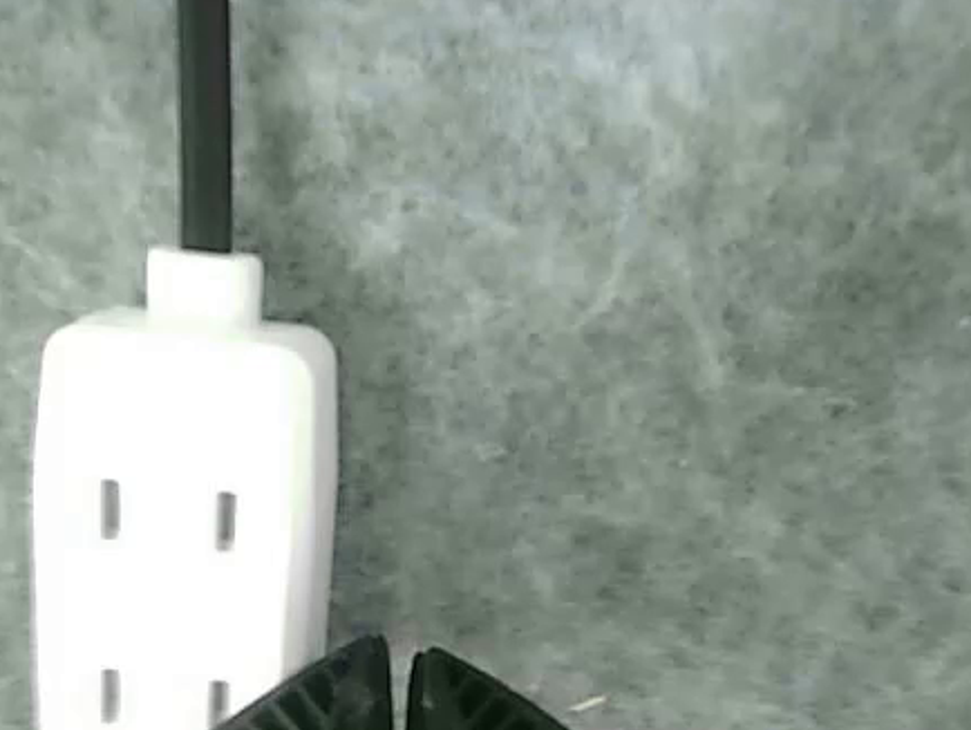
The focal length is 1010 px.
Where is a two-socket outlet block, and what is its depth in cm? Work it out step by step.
Location: (184, 563)
Opposite edges: (32, 506), (334, 506)
Span in pixels = 334 − 32 = 302 px
Actual span ≈ 3.1 cm
Distance from the camera = focal length × actual span / span in pixels = 1010 × 3.1 / 302 = 10.4 cm
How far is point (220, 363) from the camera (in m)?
0.100
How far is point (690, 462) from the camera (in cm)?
12.2
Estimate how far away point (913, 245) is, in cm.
11.4
